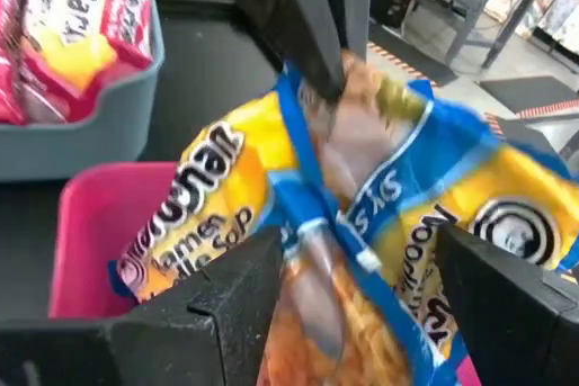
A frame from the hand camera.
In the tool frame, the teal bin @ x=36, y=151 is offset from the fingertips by 16 cm left, 1 cm up and 8 cm forward.
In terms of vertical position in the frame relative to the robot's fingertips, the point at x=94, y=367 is further down.
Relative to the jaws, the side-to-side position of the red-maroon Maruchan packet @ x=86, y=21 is 14 cm left.
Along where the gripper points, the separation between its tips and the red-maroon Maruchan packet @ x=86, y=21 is 11 cm.
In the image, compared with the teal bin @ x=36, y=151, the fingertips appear lower.
